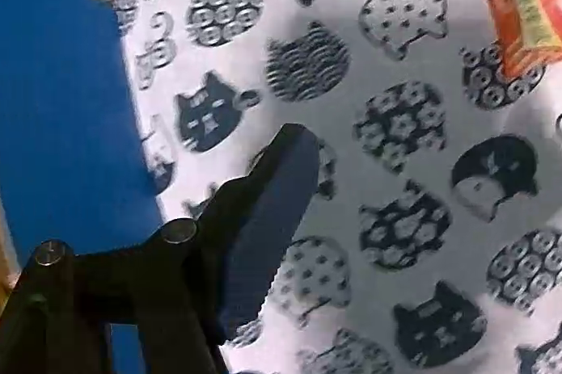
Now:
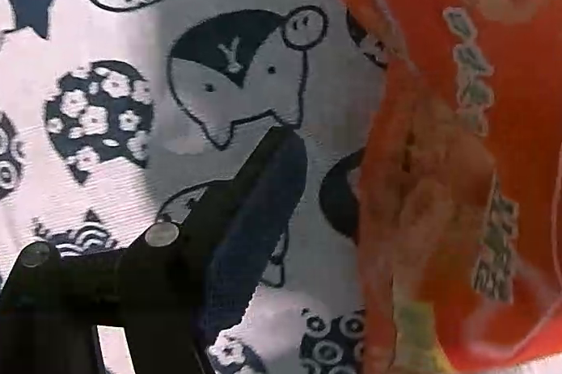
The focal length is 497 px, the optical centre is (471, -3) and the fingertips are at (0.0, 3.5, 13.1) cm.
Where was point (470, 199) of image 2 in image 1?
out of view
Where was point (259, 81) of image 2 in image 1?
out of view
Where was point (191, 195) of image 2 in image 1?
out of view
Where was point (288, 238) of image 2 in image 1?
[445, 4]
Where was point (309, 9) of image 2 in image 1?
out of view
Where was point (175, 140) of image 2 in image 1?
out of view
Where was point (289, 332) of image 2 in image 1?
[454, 67]
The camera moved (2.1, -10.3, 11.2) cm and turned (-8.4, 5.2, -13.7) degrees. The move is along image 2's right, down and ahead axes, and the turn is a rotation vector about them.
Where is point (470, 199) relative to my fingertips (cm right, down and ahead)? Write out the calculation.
In image 1: out of view, so can't triangulate
Depth ≈ 9.4 cm
Right of the camera ≈ 0.0 cm
Down from the camera ≈ 4.1 cm
Offset = (right, down, depth) - fingertips = (0.0, 4.1, 9.4) - (0.0, 3.5, 13.1) = (0.0, 0.6, -3.7) cm
Between the fingers? maybe
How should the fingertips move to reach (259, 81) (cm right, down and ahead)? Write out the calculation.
In image 1: out of view, so can't triangulate
Depth ≈ 12.5 cm
Right of the camera ≈ -5.8 cm
Down from the camera ≈ 2.3 cm
Offset = (right, down, depth) - fingertips = (-5.8, 2.3, 12.5) - (0.0, 3.5, 13.1) = (-5.8, -1.2, -0.6) cm
Between the fingers? no
